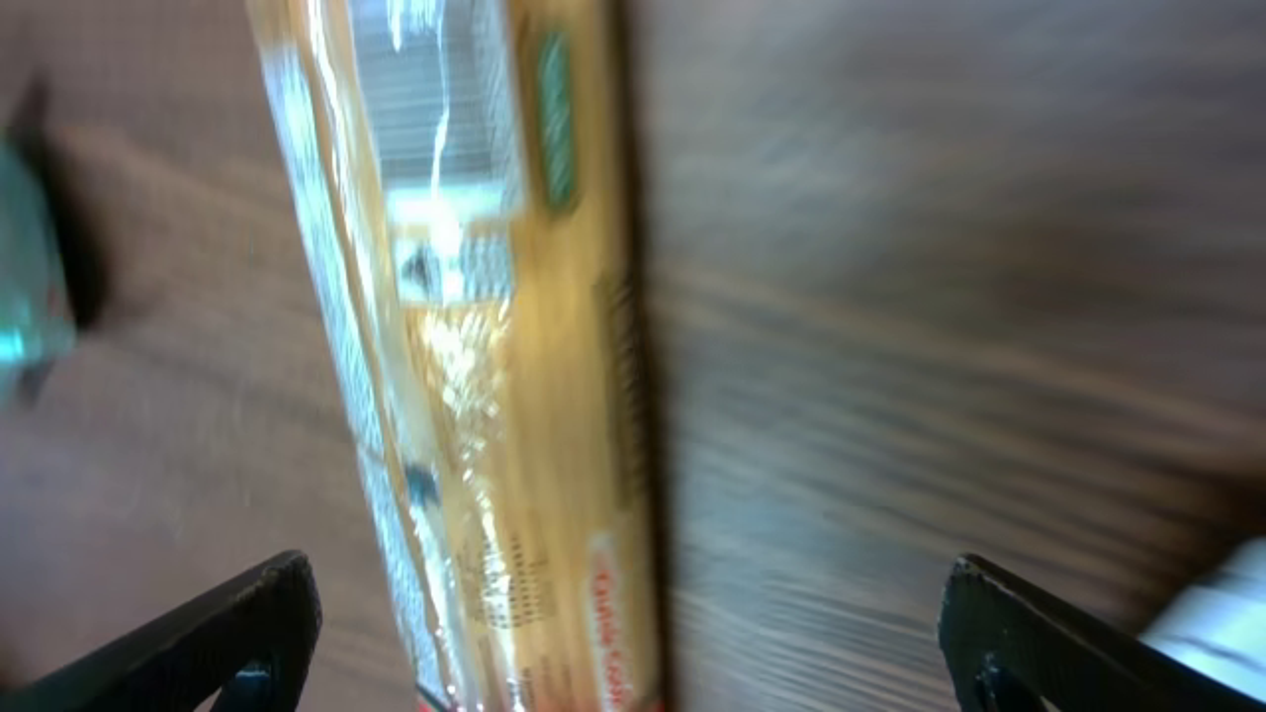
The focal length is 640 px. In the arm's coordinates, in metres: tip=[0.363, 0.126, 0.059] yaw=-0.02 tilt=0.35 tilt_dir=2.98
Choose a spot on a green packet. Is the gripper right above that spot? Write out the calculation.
Green packet: at (36, 325)
Going straight down, the gripper lands at: (722, 402)
Offset right in the picture ≈ -0.232 m
Offset up in the picture ≈ -0.004 m
Picture right, in the arm's axes = (cos(yaw), sin(yaw)) = (cos(-0.02), sin(-0.02)) = (1.000, -0.020)
Picture up, in the arm's axes = (-sin(yaw), cos(yaw)) = (0.020, 1.000)
Move = offset right × picture right + offset up × picture up = -0.232 × (1.000, -0.020) + (-0.004) × (0.020, 1.000) = (-0.232, 0.001) m
New position = tip + move = (0.363, 0.126) + (-0.232, 0.001) = (0.131, 0.127) m
Length of the move = √((-0.232)² + 0.001²) = 0.232 m
Lined up (within 0.02 m)? 0.232 ≥ 0.02, so no
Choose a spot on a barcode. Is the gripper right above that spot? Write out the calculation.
Barcode: at (432, 58)
Going straight down, the gripper lands at: (722, 402)
Offset right in the picture ≈ -0.047 m
Offset up in the picture ≈ 0.074 m
Picture right, in the arm's axes = (cos(yaw), sin(yaw)) = (cos(-0.02), sin(-0.02)) = (1.000, -0.020)
Picture up, in the arm's axes = (-sin(yaw), cos(yaw)) = (0.020, 1.000)
Move = offset right × picture right + offset up × picture up = -0.047 × (1.000, -0.020) + 0.074 × (0.020, 1.000) = (-0.046, 0.075) m
New position = tip + move = (0.363, 0.126) + (-0.046, 0.075) = (0.317, 0.201) m
Length of the move = √((-0.046)² + 0.075²) = 0.088 m
Lined up (within 0.02 m)? 0.088 ≥ 0.02, so no
